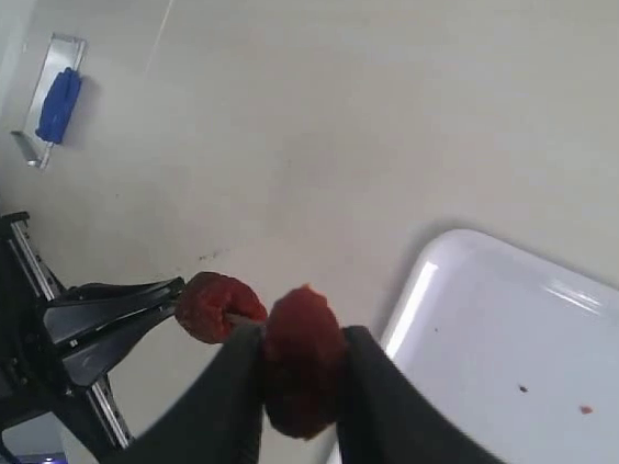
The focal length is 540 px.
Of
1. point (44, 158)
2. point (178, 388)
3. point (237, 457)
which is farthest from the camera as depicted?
point (44, 158)

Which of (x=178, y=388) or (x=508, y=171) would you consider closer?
(x=508, y=171)

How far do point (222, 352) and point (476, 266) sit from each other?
0.756 ft

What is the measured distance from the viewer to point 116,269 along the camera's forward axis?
2.335 feet

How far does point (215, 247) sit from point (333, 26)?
0.232 meters

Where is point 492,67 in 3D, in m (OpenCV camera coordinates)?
(0.110, -0.099, 0.328)

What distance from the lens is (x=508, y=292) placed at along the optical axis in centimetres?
28.8

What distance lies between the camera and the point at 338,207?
40.4 cm

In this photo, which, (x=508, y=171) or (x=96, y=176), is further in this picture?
(x=96, y=176)

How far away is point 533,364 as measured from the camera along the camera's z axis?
271mm

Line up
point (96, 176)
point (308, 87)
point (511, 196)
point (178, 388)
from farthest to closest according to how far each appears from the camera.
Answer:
point (96, 176), point (178, 388), point (308, 87), point (511, 196)

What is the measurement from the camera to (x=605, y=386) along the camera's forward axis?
0.245m

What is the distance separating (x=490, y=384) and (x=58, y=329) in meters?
0.232

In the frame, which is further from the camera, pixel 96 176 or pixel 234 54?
pixel 96 176

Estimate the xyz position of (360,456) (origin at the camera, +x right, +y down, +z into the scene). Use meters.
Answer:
(0.008, 0.038, 0.092)

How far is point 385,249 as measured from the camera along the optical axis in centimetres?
35.9

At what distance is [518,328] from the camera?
0.280 meters

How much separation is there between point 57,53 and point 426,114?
1226 millimetres

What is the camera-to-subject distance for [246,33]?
0.581m

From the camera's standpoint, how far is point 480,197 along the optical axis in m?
0.314

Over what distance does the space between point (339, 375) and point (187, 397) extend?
28mm

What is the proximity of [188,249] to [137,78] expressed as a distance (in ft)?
1.244

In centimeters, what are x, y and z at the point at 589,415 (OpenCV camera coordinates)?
(12.4, 8.1, 24.7)
